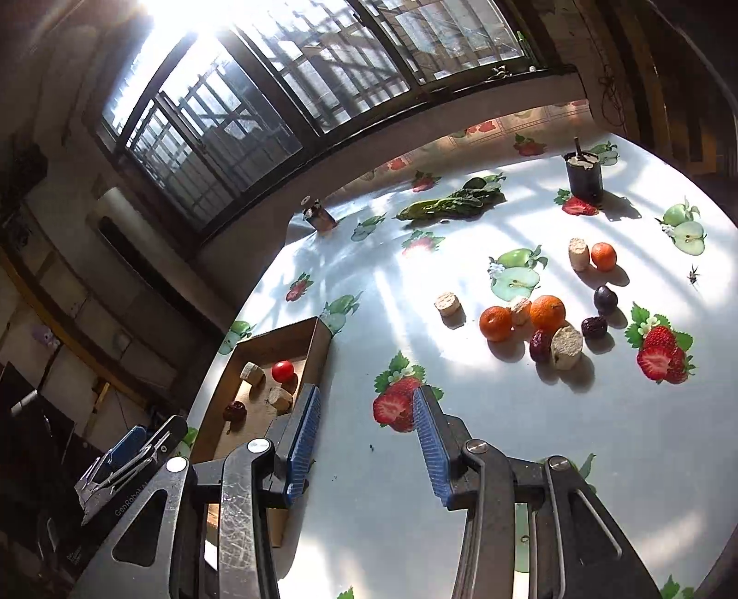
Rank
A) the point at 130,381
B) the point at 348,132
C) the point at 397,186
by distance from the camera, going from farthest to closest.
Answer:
the point at 130,381 > the point at 348,132 > the point at 397,186

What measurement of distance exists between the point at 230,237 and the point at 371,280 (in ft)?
5.316

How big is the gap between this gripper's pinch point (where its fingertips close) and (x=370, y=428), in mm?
162

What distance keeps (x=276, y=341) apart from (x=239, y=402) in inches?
4.57

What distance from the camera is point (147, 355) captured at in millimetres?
1609

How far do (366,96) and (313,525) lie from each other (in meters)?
1.563

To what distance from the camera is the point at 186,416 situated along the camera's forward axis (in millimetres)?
1509

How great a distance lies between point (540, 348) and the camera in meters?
0.208

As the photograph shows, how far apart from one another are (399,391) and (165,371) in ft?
6.916

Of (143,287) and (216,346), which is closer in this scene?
(143,287)

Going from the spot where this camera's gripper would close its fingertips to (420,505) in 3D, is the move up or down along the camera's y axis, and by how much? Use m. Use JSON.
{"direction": "down", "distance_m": 0.118}

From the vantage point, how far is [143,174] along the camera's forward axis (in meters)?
1.468

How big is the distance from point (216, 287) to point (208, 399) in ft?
6.071

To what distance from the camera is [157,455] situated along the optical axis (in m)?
0.133

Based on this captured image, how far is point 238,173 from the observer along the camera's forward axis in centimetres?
155.9

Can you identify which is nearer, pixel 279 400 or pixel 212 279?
pixel 279 400

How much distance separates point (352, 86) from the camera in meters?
1.049

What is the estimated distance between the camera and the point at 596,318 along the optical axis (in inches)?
7.50

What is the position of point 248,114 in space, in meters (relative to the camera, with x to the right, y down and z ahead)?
(-0.659, -1.158, 1.201)

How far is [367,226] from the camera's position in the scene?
59.4 cm

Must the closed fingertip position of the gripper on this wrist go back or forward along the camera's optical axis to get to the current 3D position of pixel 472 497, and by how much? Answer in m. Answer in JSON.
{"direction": "back", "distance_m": 0.068}

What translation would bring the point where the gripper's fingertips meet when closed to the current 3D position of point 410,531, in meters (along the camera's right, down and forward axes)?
(0.036, 0.137, 0.052)

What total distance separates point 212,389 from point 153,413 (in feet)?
5.319

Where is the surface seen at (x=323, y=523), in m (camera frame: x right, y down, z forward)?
(-0.040, 0.199, 0.220)

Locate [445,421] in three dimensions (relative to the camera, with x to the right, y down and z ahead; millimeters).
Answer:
(27, 35, 89)

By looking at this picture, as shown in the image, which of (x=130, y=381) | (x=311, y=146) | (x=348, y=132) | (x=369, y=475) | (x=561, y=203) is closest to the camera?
(x=369, y=475)

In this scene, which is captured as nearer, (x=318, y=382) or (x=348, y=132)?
(x=318, y=382)
